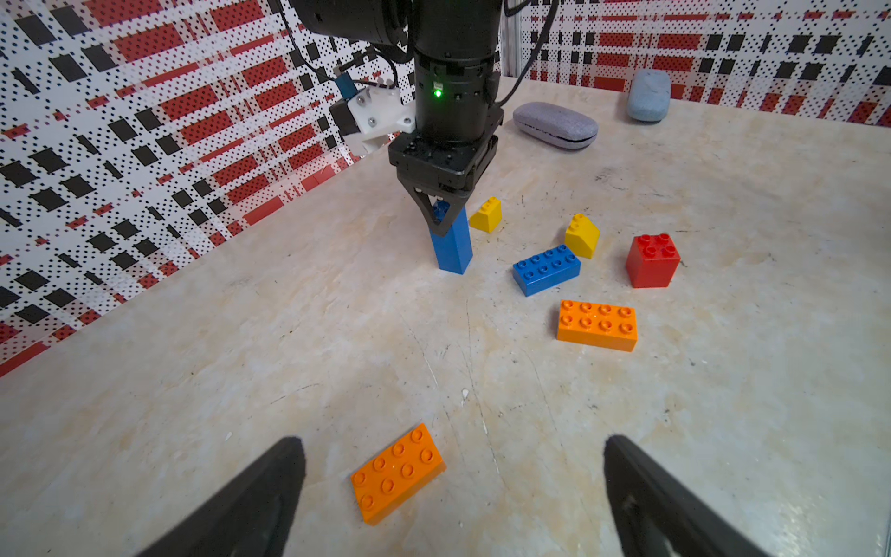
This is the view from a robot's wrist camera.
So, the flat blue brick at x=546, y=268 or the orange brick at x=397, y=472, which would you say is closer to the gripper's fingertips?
orange brick
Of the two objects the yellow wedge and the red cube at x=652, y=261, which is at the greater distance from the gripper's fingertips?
yellow wedge
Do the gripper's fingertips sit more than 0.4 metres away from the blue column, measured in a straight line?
No
